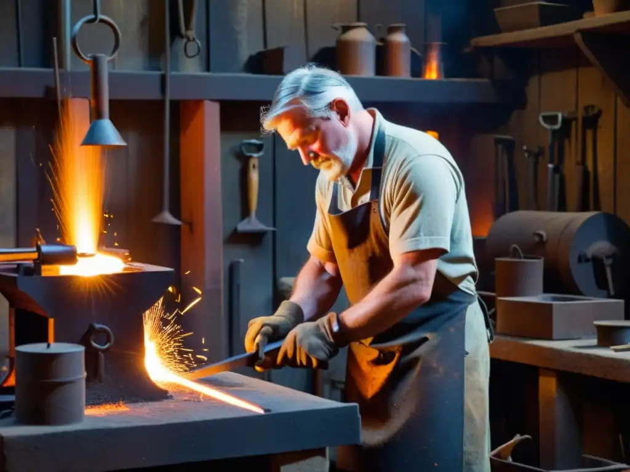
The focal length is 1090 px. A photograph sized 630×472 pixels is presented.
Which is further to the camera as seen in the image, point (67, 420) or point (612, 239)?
point (612, 239)

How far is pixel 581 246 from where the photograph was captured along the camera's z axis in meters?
4.51

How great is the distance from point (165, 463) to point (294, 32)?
293cm

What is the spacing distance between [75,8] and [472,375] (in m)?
2.39

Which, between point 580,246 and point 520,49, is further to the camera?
point 520,49

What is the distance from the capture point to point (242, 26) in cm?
491

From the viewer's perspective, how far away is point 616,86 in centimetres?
452

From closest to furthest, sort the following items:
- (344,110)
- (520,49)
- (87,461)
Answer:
1. (87,461)
2. (344,110)
3. (520,49)

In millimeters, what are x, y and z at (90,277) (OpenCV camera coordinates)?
(-565, 105, 2738)

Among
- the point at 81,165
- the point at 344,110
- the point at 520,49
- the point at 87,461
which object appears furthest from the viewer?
the point at 520,49

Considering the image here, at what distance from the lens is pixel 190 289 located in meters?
4.76

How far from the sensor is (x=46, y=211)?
4.48 metres

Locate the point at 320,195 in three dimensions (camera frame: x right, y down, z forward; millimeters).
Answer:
(16, -123, 3326)

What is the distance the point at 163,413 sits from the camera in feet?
8.68

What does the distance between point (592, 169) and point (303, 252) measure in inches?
53.9

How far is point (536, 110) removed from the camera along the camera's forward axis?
5.27 m

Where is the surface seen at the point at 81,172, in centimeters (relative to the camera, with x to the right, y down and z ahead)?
(-95, -26, 442)

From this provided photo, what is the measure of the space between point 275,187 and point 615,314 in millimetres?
1640

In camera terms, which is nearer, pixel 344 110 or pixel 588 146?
pixel 344 110

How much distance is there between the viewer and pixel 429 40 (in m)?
5.28

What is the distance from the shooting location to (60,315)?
8.96ft

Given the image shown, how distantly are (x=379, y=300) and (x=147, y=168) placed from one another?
2074 millimetres

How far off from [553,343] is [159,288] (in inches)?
76.0
